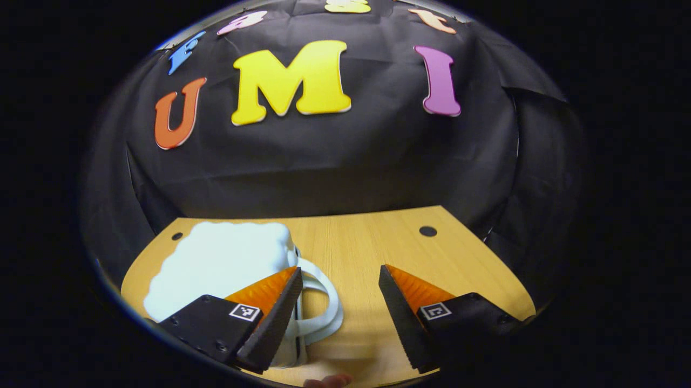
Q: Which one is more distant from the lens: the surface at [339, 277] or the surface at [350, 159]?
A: surface at [350, 159]
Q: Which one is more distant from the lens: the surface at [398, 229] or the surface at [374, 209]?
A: surface at [374, 209]
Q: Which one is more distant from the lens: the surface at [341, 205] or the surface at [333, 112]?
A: surface at [341, 205]
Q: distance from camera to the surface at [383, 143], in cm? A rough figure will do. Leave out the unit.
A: 43
